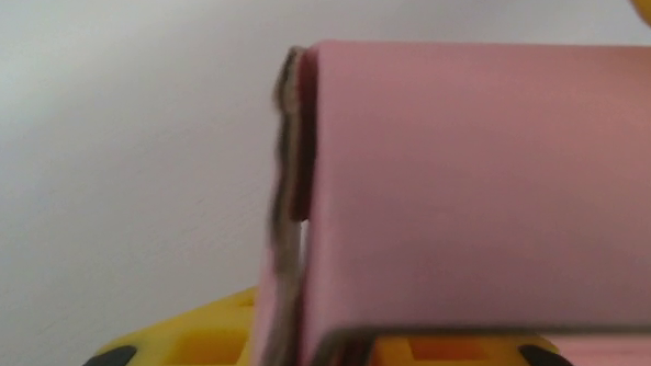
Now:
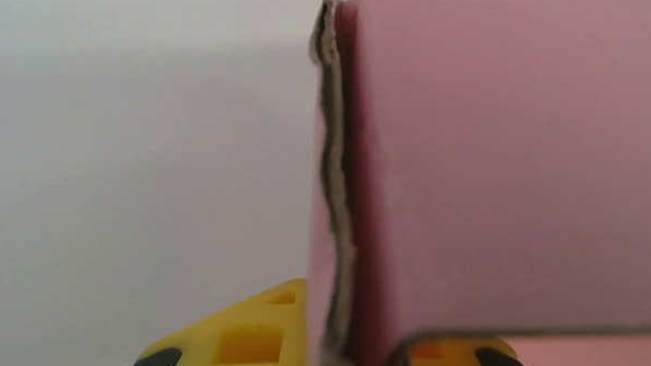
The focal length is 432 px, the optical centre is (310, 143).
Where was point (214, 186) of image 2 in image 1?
[78, 262]
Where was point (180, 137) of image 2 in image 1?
[15, 207]
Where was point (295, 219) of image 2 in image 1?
[213, 267]
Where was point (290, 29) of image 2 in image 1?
[153, 0]
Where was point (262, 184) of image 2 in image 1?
[152, 232]
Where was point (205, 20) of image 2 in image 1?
[31, 31]
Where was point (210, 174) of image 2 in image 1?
[68, 247]
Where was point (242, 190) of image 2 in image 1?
[121, 252]
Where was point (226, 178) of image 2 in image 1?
[94, 242]
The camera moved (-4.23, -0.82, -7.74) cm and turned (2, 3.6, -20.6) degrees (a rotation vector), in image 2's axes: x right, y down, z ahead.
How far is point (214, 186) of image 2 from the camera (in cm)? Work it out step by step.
Match in image 1: (78, 262)
Lens distortion: small
Without the rotation = (78, 262) rotated by (-2, -3.6, 20.6) degrees = (9, 184)
Parallax in x = 9 - 214 = -205 px
Pixels from centre = 9 - 310 = -301 px
Depth = (focal length * move right - pixels from centre * move ahead) / parallax = (432 * (-4.23) - (-301) * (-7.74)) / (-205) = (-1827.36 - 2329.74) / (-205) = -4157.1 / (-205) = 20.3 cm
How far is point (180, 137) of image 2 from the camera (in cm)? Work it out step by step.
Match in image 1: (15, 207)
Lens distortion: small
Without the rotation = (15, 207) rotated by (-2, -3.6, 20.6) degrees = (-33, 107)
Parallax in x = -33 - 180 = -213 px
Pixels from centre = -33 - 310 = -343 px
Depth = (focal length * move right - pixels from centre * move ahead) / parallax = (432 * (-4.23) - (-343) * (-7.74)) / (-213) = (-1827.36 - 2654.82) / (-213) = -4482.18 / (-213) = 21.0 cm
